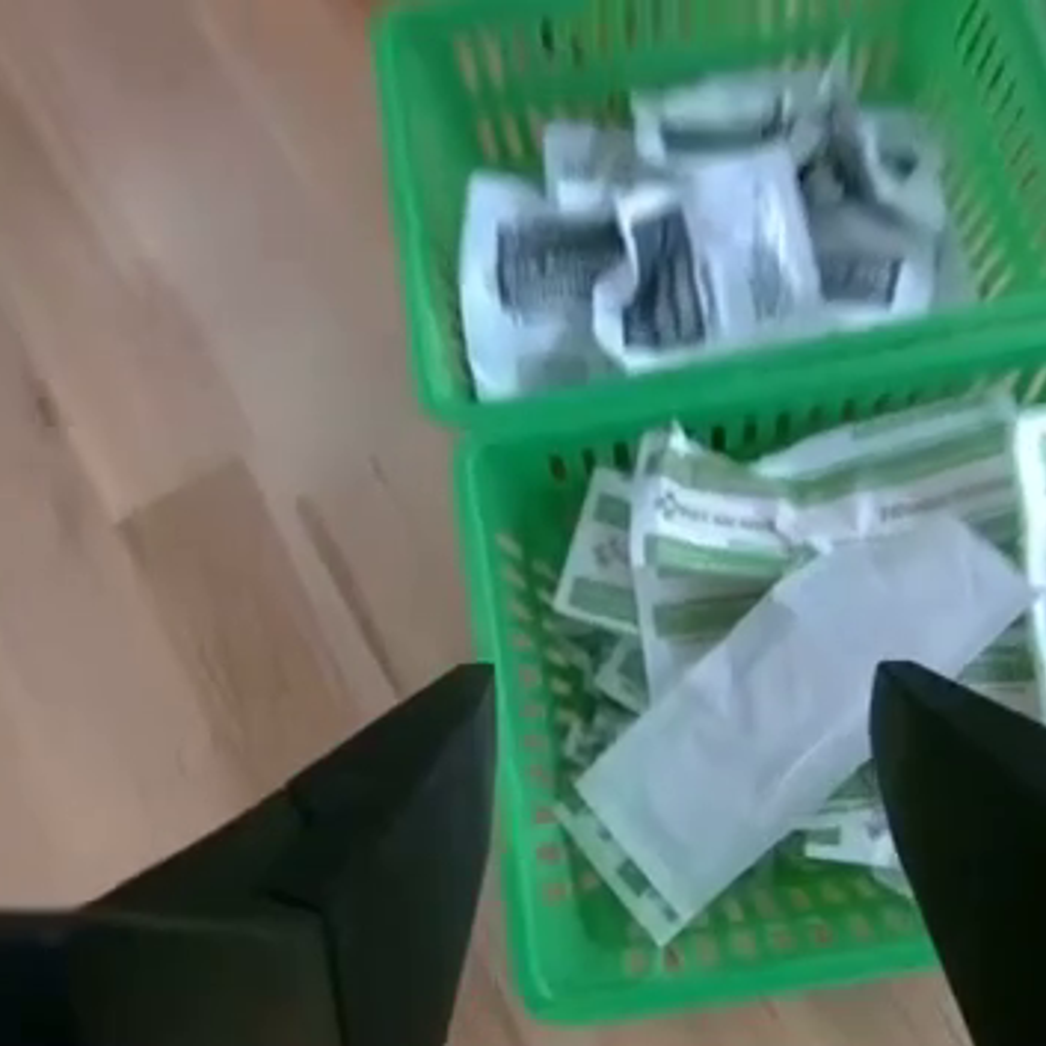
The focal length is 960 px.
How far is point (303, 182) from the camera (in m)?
0.28
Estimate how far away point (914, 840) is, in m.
0.09
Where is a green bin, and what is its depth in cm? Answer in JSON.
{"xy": [804, 931], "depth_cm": 17.1}
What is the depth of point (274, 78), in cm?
29.5
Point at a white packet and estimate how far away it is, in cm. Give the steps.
Position in the image: (745, 745)
Endpoints: (727, 639), (852, 773)
Size in the image = √((852 − 727)² + (773 − 639)²) = 183 px
Actual size ≈ 3.4 cm
Distance = focal length × actual size / size in the image = 960 × 3.4 / 183 = 17.8 cm
